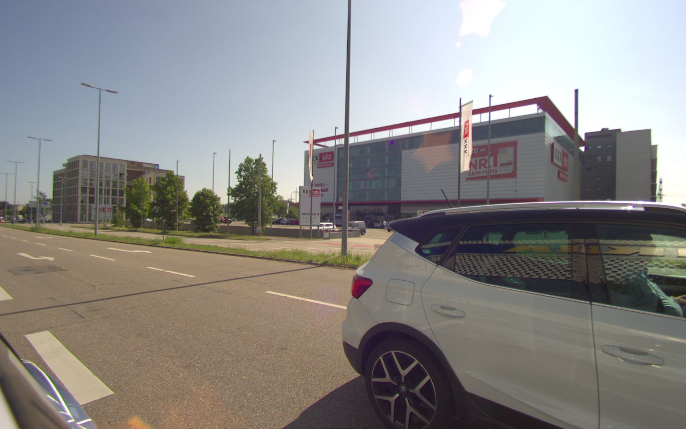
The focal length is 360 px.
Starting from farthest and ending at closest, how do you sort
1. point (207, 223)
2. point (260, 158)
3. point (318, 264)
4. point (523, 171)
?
1. point (523, 171)
2. point (207, 223)
3. point (260, 158)
4. point (318, 264)

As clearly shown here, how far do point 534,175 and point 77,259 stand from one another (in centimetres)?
8269

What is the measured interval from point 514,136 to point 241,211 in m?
64.9

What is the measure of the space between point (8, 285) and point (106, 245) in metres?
14.5

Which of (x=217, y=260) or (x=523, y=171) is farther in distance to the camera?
(x=523, y=171)

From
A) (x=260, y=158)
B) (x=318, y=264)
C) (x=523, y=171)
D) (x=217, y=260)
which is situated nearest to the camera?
(x=318, y=264)

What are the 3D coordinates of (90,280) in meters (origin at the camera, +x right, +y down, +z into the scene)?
(-6.11, 1.61, 8.83)

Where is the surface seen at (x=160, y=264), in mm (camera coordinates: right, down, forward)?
(-5956, 1679, 11997)

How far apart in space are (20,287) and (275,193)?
38452 millimetres

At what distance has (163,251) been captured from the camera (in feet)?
54.9

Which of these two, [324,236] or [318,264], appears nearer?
[318,264]

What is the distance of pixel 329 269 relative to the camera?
404 inches

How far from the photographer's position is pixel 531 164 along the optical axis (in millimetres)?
77562

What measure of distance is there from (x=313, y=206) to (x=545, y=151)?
200 ft

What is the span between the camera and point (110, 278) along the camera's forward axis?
9.09 m

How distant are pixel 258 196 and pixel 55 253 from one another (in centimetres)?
2726

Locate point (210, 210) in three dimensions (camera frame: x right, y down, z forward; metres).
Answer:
(-19.06, -0.39, 53.28)

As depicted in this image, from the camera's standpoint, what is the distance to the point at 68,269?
36.2 ft

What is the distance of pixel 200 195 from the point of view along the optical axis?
54.1 metres

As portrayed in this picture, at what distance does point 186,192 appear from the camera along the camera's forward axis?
66441 mm

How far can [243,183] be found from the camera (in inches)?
1820

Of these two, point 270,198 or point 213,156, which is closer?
point 270,198

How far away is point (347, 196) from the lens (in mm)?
11617
